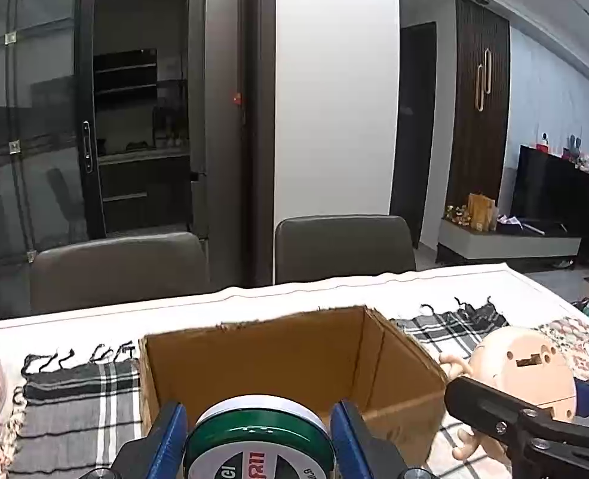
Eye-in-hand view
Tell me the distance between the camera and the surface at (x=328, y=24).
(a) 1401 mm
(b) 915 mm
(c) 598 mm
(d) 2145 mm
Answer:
(a) 1401 mm
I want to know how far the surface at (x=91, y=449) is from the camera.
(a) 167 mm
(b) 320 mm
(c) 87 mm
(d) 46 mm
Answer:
(b) 320 mm
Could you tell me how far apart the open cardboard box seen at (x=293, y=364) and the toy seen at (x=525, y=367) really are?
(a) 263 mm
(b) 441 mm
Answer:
(a) 263 mm
